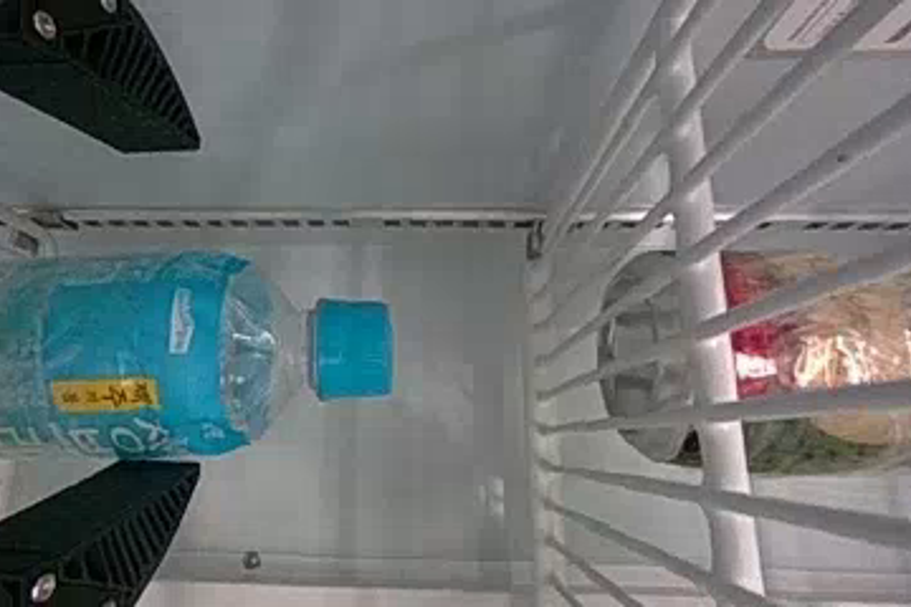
Out of the blue-capped bottle and the cap, the one further from the camera is the cap.
To fit around the cap, the fingers should spread 22 mm.
